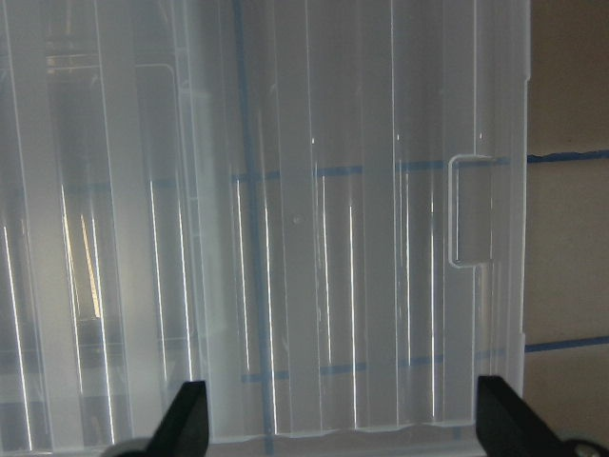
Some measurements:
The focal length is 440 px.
<question>Is pixel <551, 42> more than 0.7 m from where the picture was taken? Write 1 for yes and 0 for no.</question>
<answer>0</answer>
<question>Tell which is farther away: pixel <139, 444> or pixel <579, 407>.</question>
<answer>pixel <579, 407></answer>
<question>What's the camera's distance to pixel <556, 411> (meters)?</question>
<answer>0.577 m</answer>
<question>What depth does the camera see pixel <541, 61> at (meters)?</question>
<answer>0.520 m</answer>
<question>How far from the camera would you say pixel <567, 289> is (meters)?</question>
<answer>0.557 m</answer>
<question>Report the point-to-point distance between pixel <568, 105> and pixel <139, 444>. Use meters.</question>
<answer>0.626 m</answer>
<question>the depth at pixel <568, 105> (meters)?</question>
<answer>0.529 m</answer>
